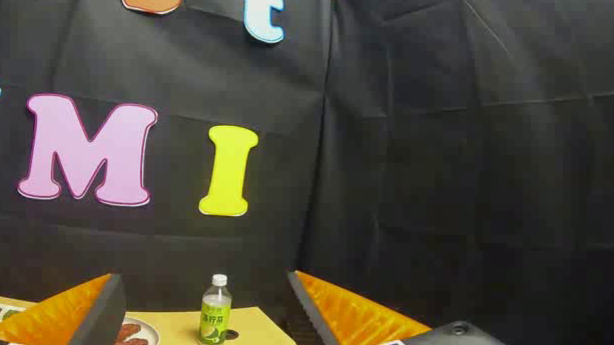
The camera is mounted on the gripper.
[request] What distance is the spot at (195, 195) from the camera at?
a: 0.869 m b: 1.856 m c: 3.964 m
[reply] a: 0.869 m
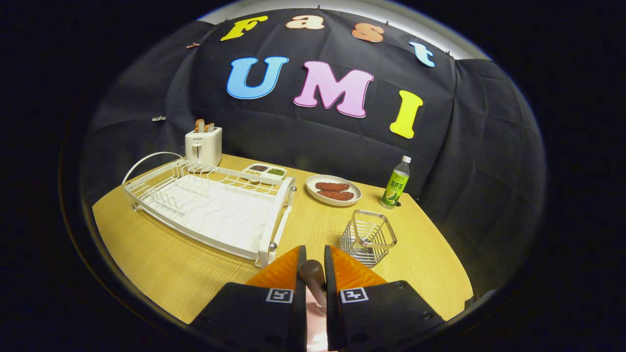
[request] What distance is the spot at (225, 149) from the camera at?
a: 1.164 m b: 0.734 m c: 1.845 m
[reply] b: 0.734 m
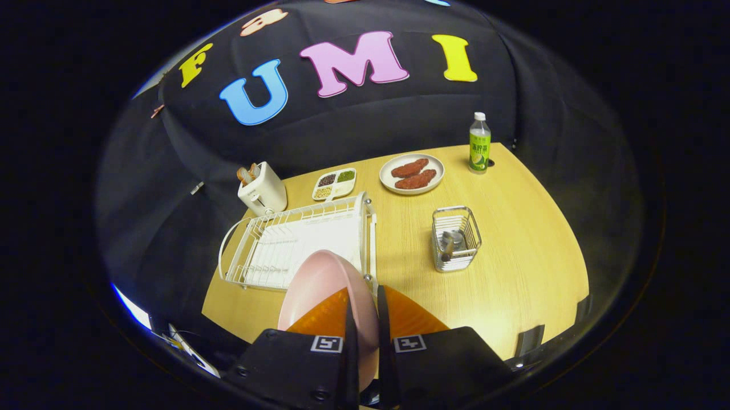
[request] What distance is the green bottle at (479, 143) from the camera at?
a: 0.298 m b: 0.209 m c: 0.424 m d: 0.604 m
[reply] c: 0.424 m
